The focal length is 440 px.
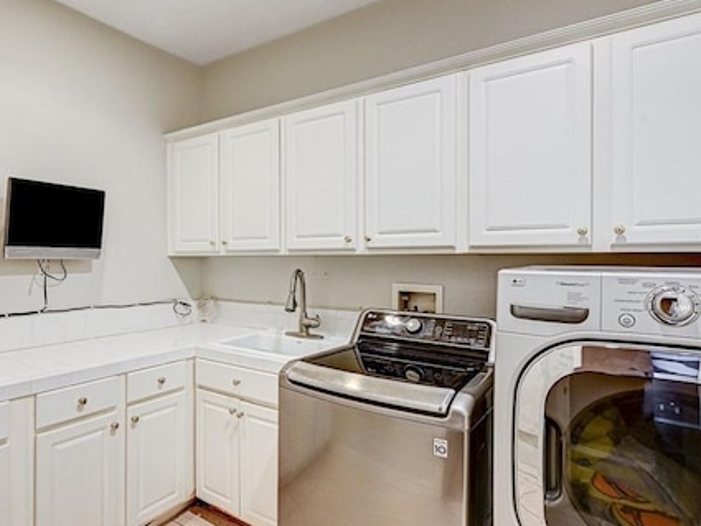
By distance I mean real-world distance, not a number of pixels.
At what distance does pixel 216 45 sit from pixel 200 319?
186 cm

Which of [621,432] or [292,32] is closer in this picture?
[621,432]

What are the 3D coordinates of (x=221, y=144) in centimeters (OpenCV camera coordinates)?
(-78, -71, 256)

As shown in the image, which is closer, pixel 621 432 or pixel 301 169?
pixel 621 432

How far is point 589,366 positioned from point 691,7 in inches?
47.3

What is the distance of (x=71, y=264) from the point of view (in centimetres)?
225

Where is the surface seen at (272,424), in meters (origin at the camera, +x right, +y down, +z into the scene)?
(-0.36, 0.74, 1.97)

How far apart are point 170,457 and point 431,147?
1.91 metres

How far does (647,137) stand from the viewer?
5.28 feet

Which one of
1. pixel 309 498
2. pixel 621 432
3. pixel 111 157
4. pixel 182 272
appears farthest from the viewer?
pixel 182 272

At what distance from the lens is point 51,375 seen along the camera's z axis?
1.60 metres

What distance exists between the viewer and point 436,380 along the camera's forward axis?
5.22 ft

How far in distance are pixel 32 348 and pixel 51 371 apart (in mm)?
561

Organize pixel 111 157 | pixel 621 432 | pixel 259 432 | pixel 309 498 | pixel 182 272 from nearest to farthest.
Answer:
pixel 621 432 < pixel 309 498 < pixel 259 432 < pixel 111 157 < pixel 182 272

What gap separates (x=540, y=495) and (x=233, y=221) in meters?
1.93

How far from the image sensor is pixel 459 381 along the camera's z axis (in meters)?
1.57

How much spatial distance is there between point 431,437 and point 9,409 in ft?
4.89

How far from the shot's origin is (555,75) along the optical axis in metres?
1.75

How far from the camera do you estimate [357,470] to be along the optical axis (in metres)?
1.49

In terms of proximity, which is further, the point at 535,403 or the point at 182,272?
the point at 182,272

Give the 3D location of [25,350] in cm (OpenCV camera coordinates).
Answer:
(-162, 44, 199)

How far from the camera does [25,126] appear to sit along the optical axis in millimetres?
2037

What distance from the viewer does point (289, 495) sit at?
1.65 meters
